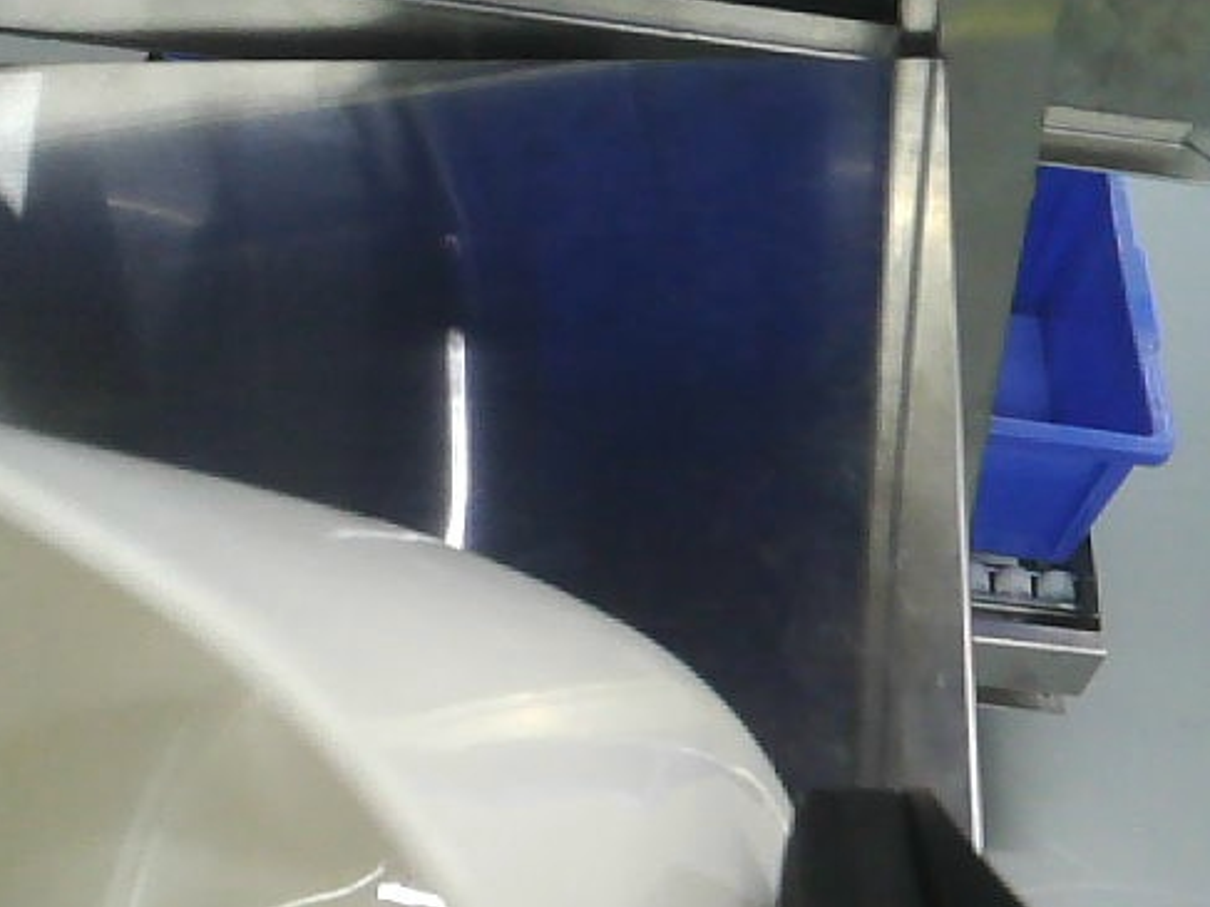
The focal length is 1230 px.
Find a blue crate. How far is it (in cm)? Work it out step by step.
Location: (1079, 403)
Edges: (1059, 559), (1125, 198)
Apparent size = sqrt((1125 - 1059)^2 + (559 - 198)^2) = 367 px
Actual size ≈ 28.9 cm
Depth = focal length * actual size / apparent size = 1230 * 28.9 / 367 = 96.9 cm
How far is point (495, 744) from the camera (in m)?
0.087
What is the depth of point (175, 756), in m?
0.171
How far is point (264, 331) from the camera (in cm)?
41.1
